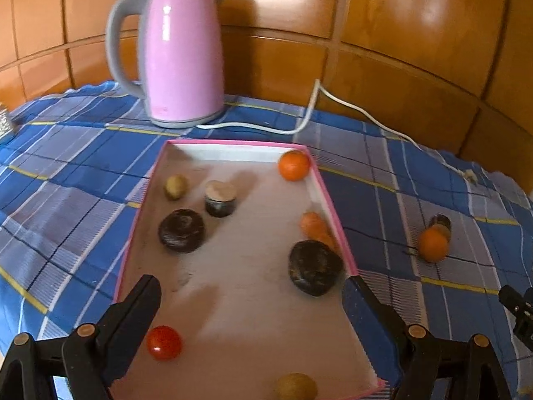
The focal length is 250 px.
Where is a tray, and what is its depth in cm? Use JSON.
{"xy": [247, 326], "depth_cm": 18.1}
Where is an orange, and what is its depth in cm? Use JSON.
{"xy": [295, 163], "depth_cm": 29.5}
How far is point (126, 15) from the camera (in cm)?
26.7
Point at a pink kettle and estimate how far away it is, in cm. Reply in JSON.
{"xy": [180, 49], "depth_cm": 31.6}
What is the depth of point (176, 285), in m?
0.20
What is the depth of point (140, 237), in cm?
21.7
